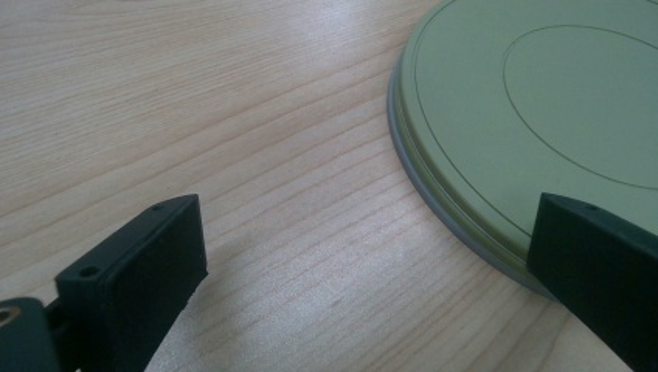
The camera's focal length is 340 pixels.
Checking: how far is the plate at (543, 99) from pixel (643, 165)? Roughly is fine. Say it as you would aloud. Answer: Four centimetres
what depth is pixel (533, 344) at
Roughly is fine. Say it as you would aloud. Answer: Ten centimetres
